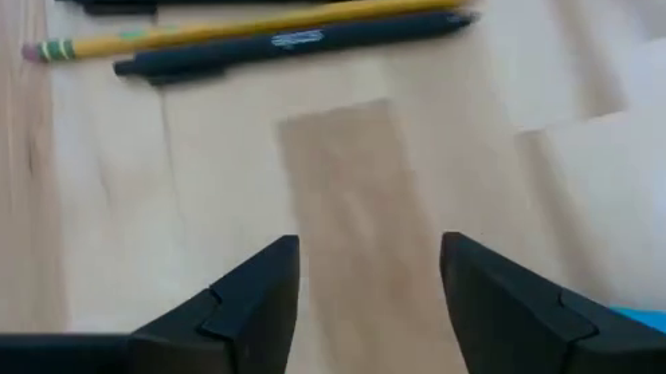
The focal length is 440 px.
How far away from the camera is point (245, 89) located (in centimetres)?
17.5

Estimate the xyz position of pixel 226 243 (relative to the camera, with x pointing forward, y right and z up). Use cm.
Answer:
(16.0, -3.9, -2.1)

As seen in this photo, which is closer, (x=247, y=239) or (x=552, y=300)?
(x=552, y=300)

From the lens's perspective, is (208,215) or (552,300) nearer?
(552,300)

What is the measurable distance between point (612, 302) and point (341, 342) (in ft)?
0.318

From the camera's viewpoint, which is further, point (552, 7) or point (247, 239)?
point (552, 7)

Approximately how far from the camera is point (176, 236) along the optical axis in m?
0.161

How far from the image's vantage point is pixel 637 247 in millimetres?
157

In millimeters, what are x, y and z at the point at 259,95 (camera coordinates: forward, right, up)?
(174, -29, 37)

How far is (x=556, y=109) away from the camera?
171 millimetres

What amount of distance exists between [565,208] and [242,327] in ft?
0.462

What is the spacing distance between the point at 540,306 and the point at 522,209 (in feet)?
0.335

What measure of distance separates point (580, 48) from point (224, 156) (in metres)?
0.151

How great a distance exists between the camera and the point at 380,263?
158mm

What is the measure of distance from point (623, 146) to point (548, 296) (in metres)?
0.127

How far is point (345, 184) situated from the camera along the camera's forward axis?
0.165 m

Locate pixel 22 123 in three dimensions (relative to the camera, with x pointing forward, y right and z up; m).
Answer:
(0.173, -0.125, 0.025)

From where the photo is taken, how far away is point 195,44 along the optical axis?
0.173 meters

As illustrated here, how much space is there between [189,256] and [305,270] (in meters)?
0.043

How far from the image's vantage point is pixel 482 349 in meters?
0.084

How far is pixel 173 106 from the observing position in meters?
0.174

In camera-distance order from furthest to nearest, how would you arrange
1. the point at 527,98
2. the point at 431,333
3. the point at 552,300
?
1. the point at 527,98
2. the point at 431,333
3. the point at 552,300

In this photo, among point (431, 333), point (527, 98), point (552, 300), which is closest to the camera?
point (552, 300)
